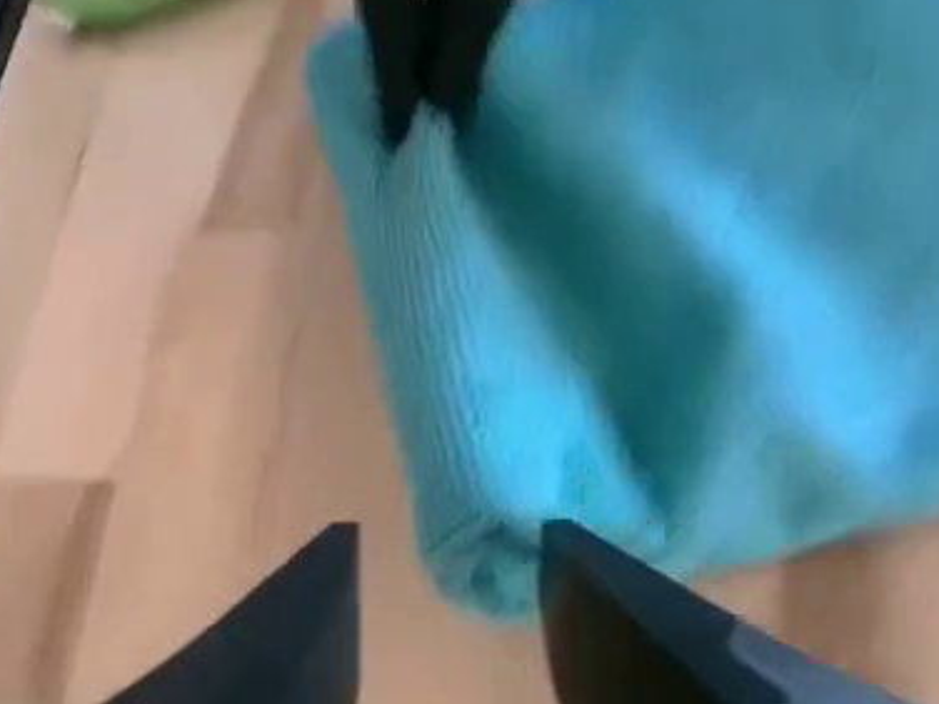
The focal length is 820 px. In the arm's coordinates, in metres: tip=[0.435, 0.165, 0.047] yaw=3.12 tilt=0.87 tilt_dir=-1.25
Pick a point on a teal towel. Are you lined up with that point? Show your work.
Teal towel: at (762, 273)
Where the gripper would land if lowered straight down: (474, 579)
Gap right in the picture ≈ 0.050 m
Gap up in the picture ≈ 0.054 m
Picture right, in the arm's axes = (cos(yaw), sin(yaw)) = (cos(3.12), sin(3.12)) = (-1.000, 0.022)
Picture up, in the arm's axes = (-sin(yaw), cos(yaw)) = (-0.022, -1.000)
Move = gap right * picture right + gap up * picture up = 0.050 * (-1.000, 0.022) + 0.054 * (-0.022, -1.000) = (-0.051, -0.053) m
New position = tip + move = (0.435, 0.165) + (-0.051, -0.053) = (0.384, 0.112) m
Length of the move = sqrt((-0.051)^2 + (-0.053)^2) = 0.074 m
Lined up (within 0.02 m)? 0.074 >= 0.02, so no
